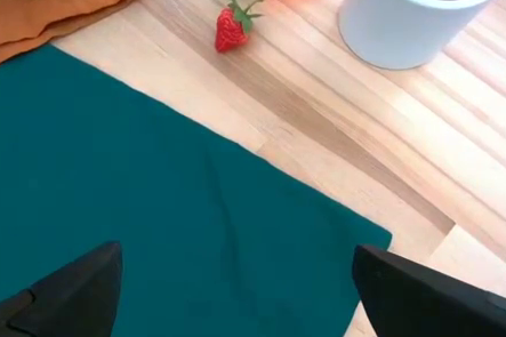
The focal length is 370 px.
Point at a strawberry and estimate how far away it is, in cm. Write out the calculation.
Position in the image: (237, 17)
Edges: (218, 16), (251, 30)
Apparent size = sqrt((251 - 218)**2 + (30 - 16)**2) = 36 px
Real size ~ 2.9 cm
Distance from the camera = focal length * real size / apparent size = 370 * 2.9 / 36 = 29.8 cm
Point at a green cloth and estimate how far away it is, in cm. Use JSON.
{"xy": [58, 165], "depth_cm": 30.6}
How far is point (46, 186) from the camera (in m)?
0.30
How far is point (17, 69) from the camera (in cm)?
32.9
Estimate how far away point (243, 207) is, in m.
0.29
